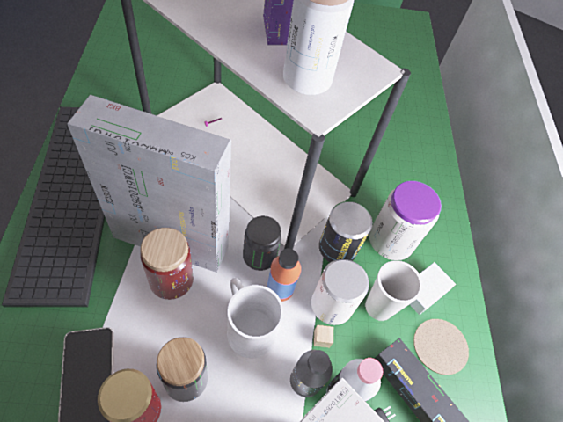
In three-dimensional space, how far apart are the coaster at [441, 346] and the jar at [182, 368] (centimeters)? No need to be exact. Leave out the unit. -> 44
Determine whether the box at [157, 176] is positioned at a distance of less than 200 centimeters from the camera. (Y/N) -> Y.
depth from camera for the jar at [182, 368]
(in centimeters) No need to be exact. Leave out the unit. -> 61
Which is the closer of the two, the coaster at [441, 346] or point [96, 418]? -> point [96, 418]
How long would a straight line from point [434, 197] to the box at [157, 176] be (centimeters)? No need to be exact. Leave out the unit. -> 46
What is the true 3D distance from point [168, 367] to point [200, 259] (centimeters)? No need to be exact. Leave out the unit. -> 22
